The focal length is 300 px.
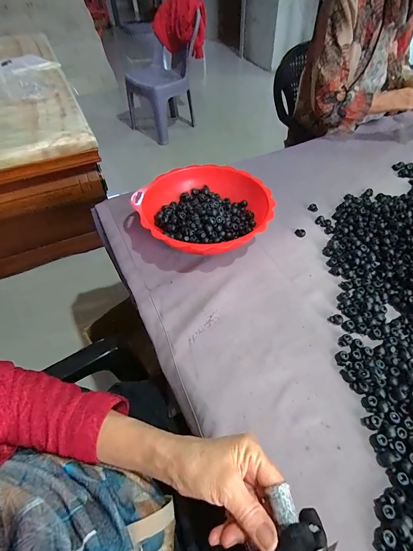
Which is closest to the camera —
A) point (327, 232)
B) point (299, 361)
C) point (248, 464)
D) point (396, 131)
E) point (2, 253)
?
point (248, 464)

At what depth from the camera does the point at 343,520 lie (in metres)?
0.32

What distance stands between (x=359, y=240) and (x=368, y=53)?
2.032 ft

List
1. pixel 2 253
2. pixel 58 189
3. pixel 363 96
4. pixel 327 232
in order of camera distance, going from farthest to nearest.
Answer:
1. pixel 2 253
2. pixel 58 189
3. pixel 363 96
4. pixel 327 232

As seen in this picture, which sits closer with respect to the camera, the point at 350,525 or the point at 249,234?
the point at 350,525

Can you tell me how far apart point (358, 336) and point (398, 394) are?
0.09 metres

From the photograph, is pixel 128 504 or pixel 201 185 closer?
pixel 128 504

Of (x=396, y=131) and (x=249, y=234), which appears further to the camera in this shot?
(x=396, y=131)

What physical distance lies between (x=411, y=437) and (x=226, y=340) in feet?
0.82

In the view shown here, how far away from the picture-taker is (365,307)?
0.46 meters

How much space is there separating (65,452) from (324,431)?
0.947 ft

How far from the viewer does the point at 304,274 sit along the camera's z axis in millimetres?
520

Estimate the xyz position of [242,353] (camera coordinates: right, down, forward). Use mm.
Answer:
(53, 110, 434)

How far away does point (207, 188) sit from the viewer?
63.3cm

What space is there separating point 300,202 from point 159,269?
0.35m

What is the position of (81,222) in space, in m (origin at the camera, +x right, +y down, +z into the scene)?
(-0.503, -0.219, 1.243)

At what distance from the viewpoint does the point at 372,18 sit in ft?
2.41

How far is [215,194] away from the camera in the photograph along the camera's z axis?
63.1 cm

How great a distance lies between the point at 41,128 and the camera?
41.34 inches

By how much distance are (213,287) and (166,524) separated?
0.30m

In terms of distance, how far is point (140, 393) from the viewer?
503 millimetres

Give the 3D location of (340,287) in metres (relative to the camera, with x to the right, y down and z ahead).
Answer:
(0.231, 0.018, 0.503)

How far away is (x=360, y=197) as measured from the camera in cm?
65.1
